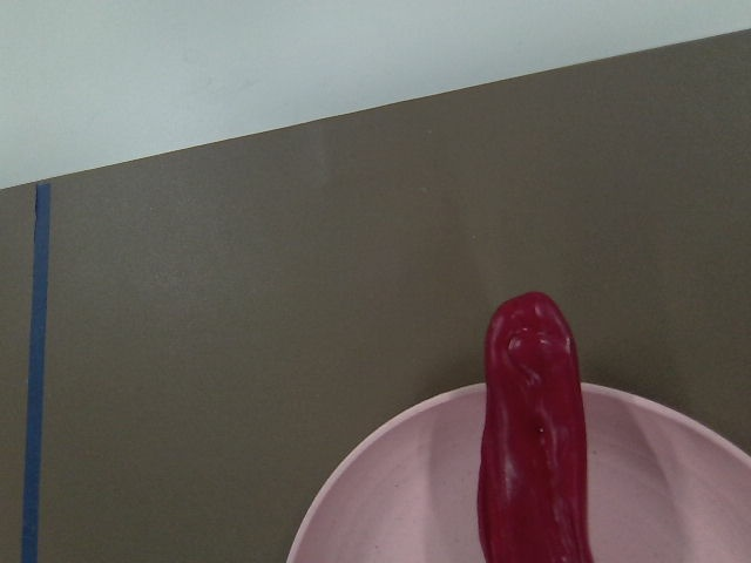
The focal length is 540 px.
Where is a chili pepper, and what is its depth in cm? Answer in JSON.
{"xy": [534, 435], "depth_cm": 17.3}
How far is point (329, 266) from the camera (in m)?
0.262
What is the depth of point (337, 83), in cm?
38.5
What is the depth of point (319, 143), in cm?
27.3
